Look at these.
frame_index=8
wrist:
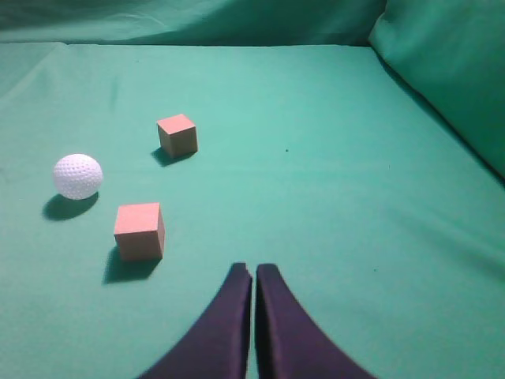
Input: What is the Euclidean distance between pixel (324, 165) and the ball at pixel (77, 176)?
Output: 23.1 centimetres
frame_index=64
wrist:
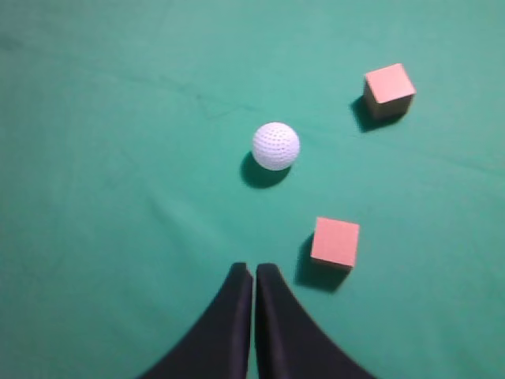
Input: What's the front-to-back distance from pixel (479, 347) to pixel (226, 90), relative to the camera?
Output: 11.4 centimetres
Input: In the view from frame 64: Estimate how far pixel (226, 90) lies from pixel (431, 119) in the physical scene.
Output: 19.1 centimetres
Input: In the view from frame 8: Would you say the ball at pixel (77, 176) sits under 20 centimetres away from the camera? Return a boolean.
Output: False
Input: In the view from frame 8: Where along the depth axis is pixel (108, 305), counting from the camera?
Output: 26.6 centimetres
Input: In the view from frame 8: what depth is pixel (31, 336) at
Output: 24.9 centimetres
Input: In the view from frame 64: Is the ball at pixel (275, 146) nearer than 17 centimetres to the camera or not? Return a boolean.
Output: False
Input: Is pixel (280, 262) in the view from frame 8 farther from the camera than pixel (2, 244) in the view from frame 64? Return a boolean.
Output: False
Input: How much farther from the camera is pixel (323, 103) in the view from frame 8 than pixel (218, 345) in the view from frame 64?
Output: 43.6 centimetres
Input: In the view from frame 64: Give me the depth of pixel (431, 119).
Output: 34.0 centimetres
